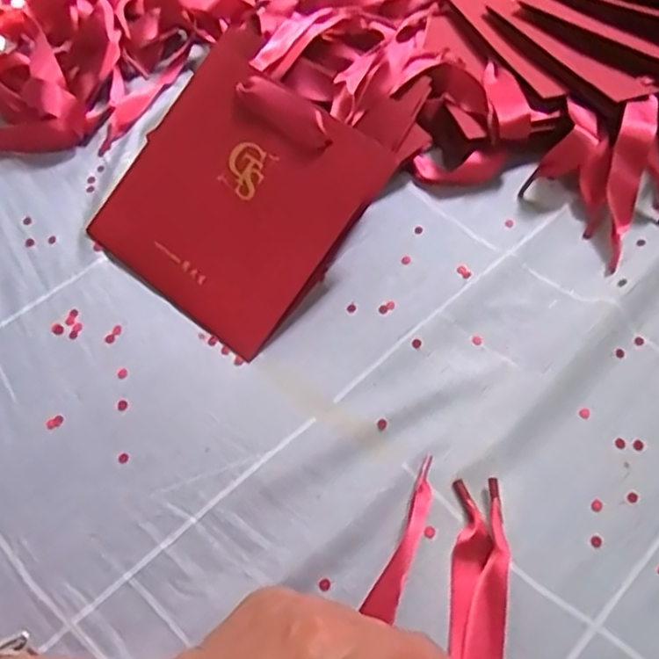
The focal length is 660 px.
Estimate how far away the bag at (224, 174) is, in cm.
38.5
